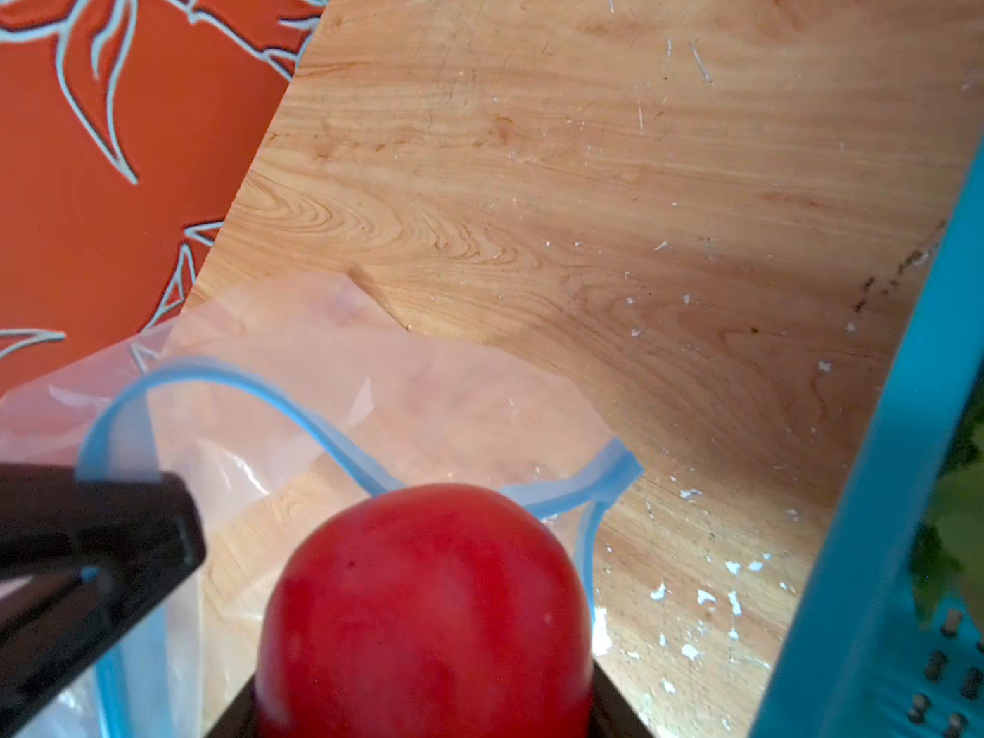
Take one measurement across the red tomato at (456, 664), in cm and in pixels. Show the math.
Real size: about 5.2 cm
Edge pixels: (257, 664), (591, 664)
Apparent size = 591 - 257 = 334 px
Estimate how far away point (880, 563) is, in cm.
10.5
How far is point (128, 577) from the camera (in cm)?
7.9
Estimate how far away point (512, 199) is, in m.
0.313
